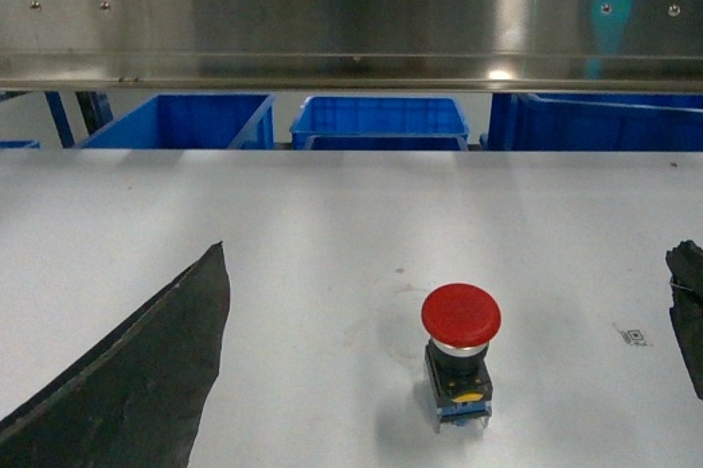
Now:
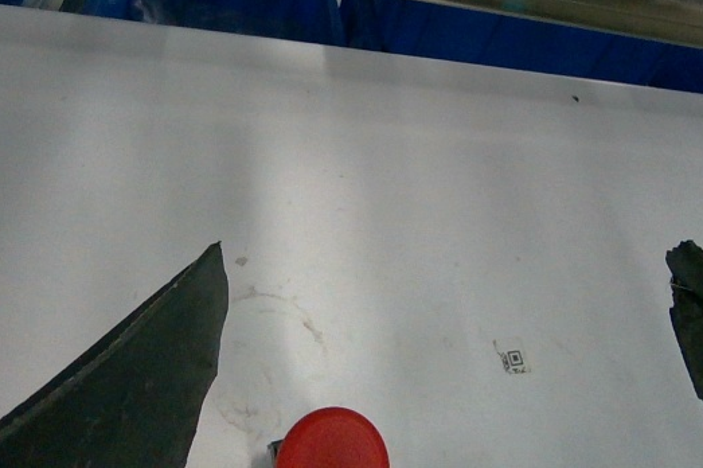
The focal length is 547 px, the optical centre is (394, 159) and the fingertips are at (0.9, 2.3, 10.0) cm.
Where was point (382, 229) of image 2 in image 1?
[506, 252]
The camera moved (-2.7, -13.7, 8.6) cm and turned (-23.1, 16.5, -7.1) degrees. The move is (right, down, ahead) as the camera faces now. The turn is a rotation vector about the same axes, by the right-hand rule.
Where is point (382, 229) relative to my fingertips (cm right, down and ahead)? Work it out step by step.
Same point in image 1: (506, 252)
Lens distortion: small
Without the rotation = (506, 252) rotated by (23.1, -16.5, 7.1) degrees = (347, 31)
Parallax in y = 31 - 229 = -198 px
Pixels from centre = 31 - 159 = -128 px
Depth = (focal length * move down - pixels from centre * move ahead) / parallax = (547 * (-13.7) - (-128) * 8.6) / (-198) = (-7493.9 - (-1100.8)) / (-198) = -6393.1 / (-198) = 32.3 cm
Right of the camera = (x - centre x) * depth / focal length = (382 - 394) * 32.3 / 547 = -0.7 cm
Down from the camera = (y - centre y) * depth / focal length = (229 - 159) * 32.3 / 547 = 4.1 cm
Offset = (right, down, depth) - fingertips = (-0.7, 4.1, 32.3) - (0.9, 2.3, 10.0) = (-1.6, 1.8, 22.3) cm
Between the fingers? no
